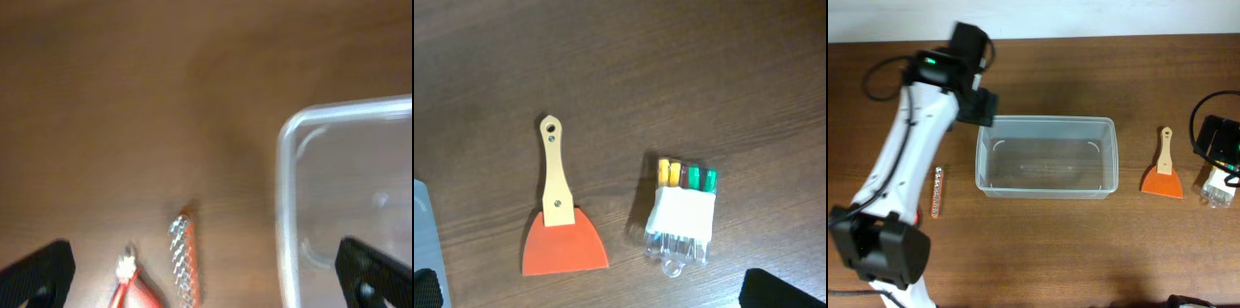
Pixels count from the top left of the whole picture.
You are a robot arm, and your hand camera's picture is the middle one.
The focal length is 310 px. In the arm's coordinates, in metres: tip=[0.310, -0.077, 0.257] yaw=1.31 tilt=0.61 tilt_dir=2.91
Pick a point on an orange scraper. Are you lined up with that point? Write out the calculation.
Orange scraper: at (560, 229)
Going straight down, the gripper lands at: (591, 242)
Error right in the image ≈ -0.034 m
Error up in the image ≈ 0.015 m
Image right, in the arm's axes = (cos(yaw), sin(yaw)) = (cos(1.31), sin(1.31)) = (0.258, 0.966)
Image up, in the arm's axes = (-sin(yaw), cos(yaw)) = (-0.966, 0.258)
Move = error right × image right + error up × image up = -0.034 × (0.258, 0.966) + 0.015 × (-0.966, 0.258) = (-0.023, -0.029) m
New position = tip + move = (0.310, -0.077) + (-0.023, -0.029) = (0.287, -0.106) m
Length of the move = √((-0.023)² + (-0.029)²) = 0.037 m
Lined up (within 0.02 m)? 0.037 ≥ 0.02, so no
